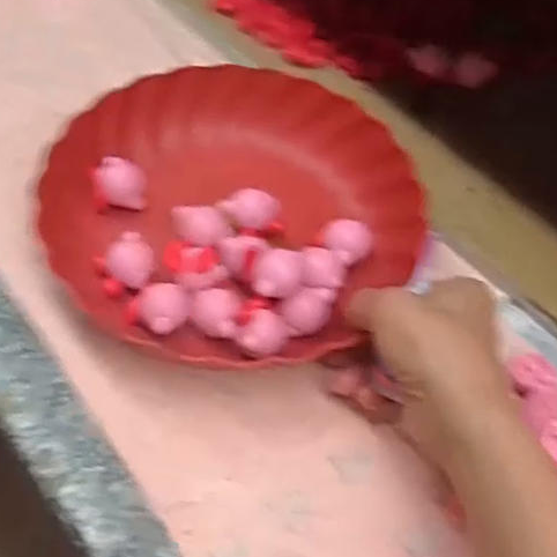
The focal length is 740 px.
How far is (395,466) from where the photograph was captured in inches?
16.65

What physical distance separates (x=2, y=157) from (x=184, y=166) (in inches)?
5.50

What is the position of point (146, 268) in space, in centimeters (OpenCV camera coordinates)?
(-8.4, -0.6, 46.1)

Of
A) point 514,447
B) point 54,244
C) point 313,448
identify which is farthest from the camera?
point 54,244

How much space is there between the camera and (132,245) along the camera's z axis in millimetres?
464

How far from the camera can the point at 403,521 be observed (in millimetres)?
406

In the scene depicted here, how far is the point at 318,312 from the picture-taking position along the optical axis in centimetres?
45.1

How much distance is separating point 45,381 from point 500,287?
30.2cm

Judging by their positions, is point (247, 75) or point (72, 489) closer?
point (72, 489)

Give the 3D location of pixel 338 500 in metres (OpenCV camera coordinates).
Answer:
(0.032, 0.121, 0.411)

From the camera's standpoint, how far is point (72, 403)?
0.43 m

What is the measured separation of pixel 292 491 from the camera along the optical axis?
41.0cm

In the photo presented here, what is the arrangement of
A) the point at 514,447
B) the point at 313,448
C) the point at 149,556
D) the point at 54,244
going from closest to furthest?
the point at 514,447, the point at 149,556, the point at 313,448, the point at 54,244

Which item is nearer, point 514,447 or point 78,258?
point 514,447

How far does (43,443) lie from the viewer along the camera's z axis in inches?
16.20

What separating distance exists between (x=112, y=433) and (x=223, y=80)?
269mm

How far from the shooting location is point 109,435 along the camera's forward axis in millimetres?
422

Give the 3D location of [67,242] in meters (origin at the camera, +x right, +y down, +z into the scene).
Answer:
(-0.139, -0.024, 0.477)

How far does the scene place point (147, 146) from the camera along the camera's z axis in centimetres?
54.1

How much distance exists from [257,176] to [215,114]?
0.182ft

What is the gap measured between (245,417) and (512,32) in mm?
433

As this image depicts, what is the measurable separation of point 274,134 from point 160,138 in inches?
3.34
